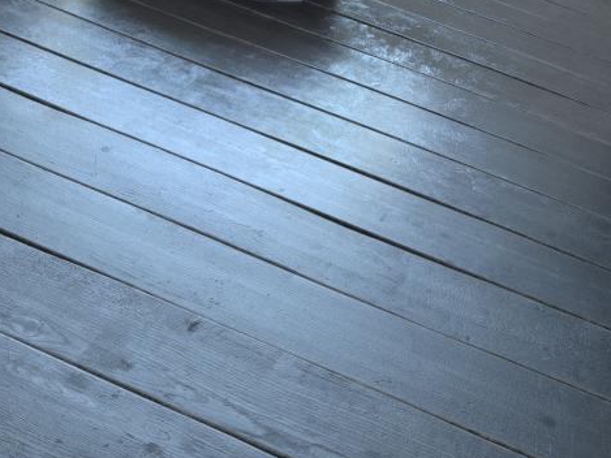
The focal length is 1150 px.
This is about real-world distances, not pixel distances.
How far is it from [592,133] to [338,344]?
105cm

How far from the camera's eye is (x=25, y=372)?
1.28 meters

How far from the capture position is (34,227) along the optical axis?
152 centimetres

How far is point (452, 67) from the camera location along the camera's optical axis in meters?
2.44

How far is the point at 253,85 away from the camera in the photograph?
208 centimetres

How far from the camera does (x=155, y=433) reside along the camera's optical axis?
1.26m

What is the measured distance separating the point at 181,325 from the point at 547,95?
1.28m

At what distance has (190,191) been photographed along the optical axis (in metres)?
1.70

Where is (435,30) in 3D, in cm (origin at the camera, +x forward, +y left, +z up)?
(261, -30, 45)

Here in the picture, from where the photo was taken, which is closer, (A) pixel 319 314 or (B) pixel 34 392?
(B) pixel 34 392

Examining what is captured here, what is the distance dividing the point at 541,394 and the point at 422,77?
3.15ft

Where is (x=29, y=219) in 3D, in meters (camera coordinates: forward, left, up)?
(1.53, 0.36, 0.01)

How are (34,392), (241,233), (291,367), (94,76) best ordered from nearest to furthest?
(34,392), (291,367), (241,233), (94,76)

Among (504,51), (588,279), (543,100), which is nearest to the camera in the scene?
(588,279)

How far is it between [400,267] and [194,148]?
1.24 ft

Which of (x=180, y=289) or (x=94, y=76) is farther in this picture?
(x=94, y=76)

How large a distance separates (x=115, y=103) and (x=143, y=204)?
0.97 feet

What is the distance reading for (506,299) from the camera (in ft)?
5.56

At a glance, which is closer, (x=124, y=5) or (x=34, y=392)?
(x=34, y=392)

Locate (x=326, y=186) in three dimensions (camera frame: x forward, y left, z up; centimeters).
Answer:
(183, -3, 7)

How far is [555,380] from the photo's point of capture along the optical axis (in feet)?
5.11

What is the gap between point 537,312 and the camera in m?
1.69

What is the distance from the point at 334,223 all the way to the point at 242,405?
46 centimetres
